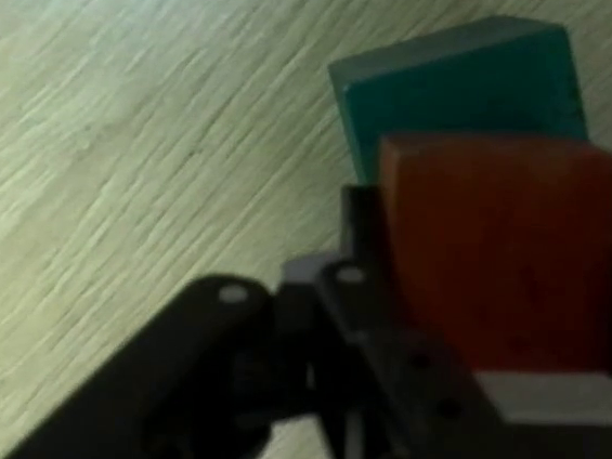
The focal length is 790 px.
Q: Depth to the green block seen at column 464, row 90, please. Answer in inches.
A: Close to 7 inches.
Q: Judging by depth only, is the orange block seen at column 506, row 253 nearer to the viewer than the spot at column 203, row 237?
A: Yes
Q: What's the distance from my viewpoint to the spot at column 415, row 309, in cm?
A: About 14 centimeters.
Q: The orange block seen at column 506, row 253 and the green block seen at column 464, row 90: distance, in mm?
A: roughly 42 millimeters
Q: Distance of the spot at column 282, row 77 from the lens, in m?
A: Maybe 0.22 meters.
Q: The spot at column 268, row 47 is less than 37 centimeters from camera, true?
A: Yes
